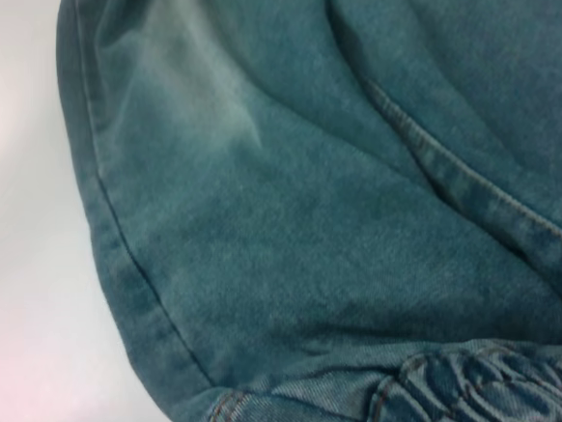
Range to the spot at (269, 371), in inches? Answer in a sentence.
I'd say 9.9 inches.
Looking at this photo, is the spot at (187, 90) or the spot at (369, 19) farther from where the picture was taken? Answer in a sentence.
The spot at (187, 90), it's more distant.
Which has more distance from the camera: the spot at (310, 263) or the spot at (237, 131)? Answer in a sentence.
I think the spot at (237, 131).
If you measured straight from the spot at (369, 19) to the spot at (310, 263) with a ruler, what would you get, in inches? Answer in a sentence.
They're about 5.2 inches apart.
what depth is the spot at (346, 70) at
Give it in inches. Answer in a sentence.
I'd estimate 11.6 inches.
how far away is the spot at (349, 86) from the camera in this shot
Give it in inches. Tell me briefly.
About 11.3 inches from the camera.
